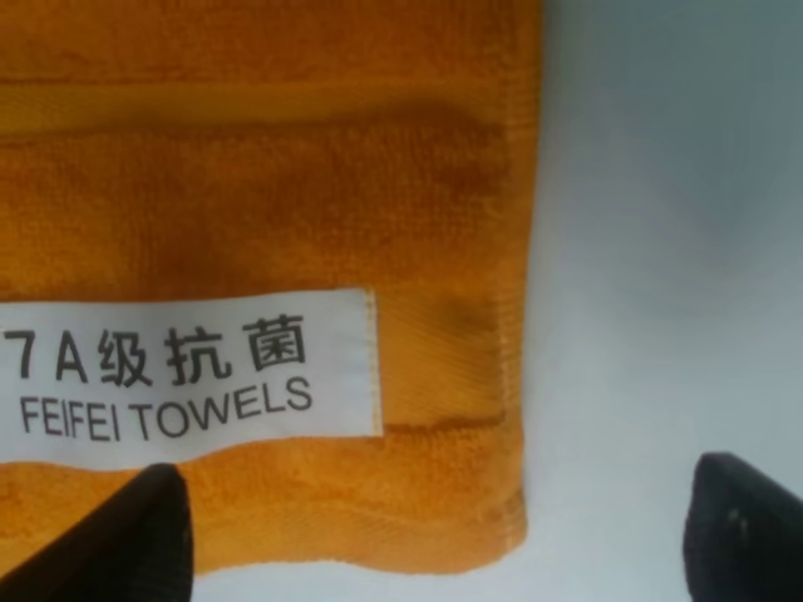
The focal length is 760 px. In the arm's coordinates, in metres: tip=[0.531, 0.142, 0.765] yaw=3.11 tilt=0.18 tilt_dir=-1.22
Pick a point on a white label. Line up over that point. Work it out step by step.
White label: at (113, 385)
Going straight down, the gripper lands at: (432, 446)
Gap right in the picture ≈ -0.056 m
Gap up in the picture ≈ 0.013 m
Picture right, in the arm's axes = (cos(yaw), sin(yaw)) = (cos(3.11), sin(3.11)) = (-1.000, 0.032)
Picture up, in the arm's axes = (-sin(yaw), cos(yaw)) = (-0.032, -1.000)
Move = gap right × picture right + gap up × picture up = -0.056 × (-1.000, 0.032) + 0.013 × (-0.032, -1.000) = (0.056, -0.015) m
Goal = tip + move = (0.531, 0.142) + (0.056, -0.015) = (0.587, 0.127) m
Length of the move = √(0.056² + (-0.015)²) = 0.058 m
Lined up already (within 0.02 m)? 0.058 ≥ 0.02, so no
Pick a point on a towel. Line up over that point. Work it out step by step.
Towel: at (210, 149)
Going straight down, the gripper lands at: (432, 446)
Gap right in the picture ≈ -0.039 m
Gap up in the picture ≈ 0.054 m
Picture right, in the arm's axes = (cos(yaw), sin(yaw)) = (cos(3.11), sin(3.11)) = (-1.000, 0.032)
Picture up, in the arm's axes = (-sin(yaw), cos(yaw)) = (-0.032, -1.000)
Move = gap right × picture right + gap up × picture up = -0.039 × (-1.000, 0.032) + 0.054 × (-0.032, -1.000) = (0.037, -0.055) m
Goal = tip + move = (0.531, 0.142) + (0.037, -0.055) = (0.568, 0.087) m
Length of the move = √(0.037² + (-0.055)²) = 0.066 m
Lined up already (within 0.02 m)? 0.066 ≥ 0.02, so no
